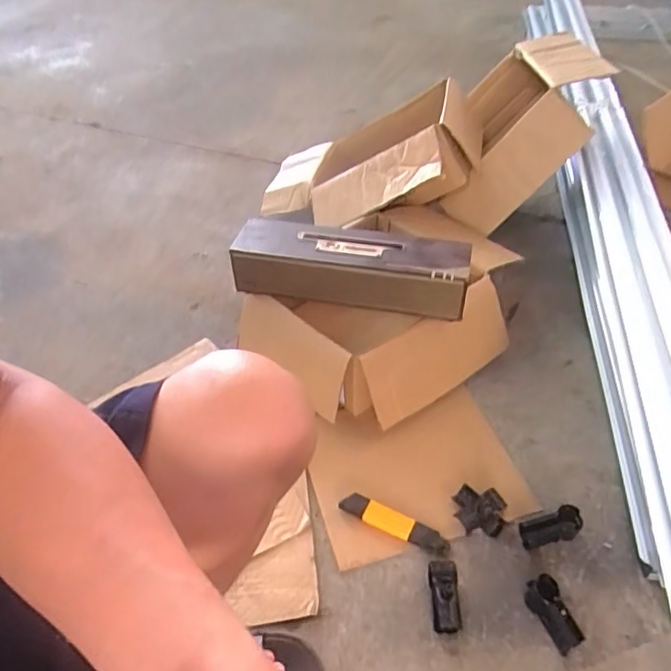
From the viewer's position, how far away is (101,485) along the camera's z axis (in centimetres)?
30.5

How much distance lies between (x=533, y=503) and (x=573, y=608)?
13.6 cm

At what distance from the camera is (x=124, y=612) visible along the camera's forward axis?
261 millimetres

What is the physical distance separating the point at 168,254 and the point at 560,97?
3.037 feet

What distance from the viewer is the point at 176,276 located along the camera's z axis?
1225 millimetres

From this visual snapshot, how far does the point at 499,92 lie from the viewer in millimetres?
1333

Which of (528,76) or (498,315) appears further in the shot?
(528,76)

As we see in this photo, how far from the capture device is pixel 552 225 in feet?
4.338

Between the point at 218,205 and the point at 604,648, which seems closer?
the point at 604,648

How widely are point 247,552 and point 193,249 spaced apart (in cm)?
99.3

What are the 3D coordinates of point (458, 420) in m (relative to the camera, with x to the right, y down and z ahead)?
(0.186, 0.128, 0.837)

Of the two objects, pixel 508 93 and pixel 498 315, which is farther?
pixel 508 93

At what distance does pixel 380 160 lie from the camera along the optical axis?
1127 mm

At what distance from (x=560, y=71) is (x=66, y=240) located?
4.209ft

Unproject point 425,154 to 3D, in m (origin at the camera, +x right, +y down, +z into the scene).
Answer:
(0.181, -0.364, 1.113)

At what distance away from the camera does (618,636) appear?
0.665 m

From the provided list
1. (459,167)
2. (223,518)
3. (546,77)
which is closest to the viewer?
(223,518)

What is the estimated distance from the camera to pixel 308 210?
124.6 cm

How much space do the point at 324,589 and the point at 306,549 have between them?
56 mm

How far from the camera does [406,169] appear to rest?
1.065m

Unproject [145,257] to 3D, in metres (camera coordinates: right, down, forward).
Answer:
(-0.443, -0.183, 1.291)

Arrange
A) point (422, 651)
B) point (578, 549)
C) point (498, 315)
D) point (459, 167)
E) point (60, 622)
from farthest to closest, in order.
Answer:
point (459, 167) > point (498, 315) > point (578, 549) > point (422, 651) > point (60, 622)

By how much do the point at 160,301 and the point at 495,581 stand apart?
0.812m
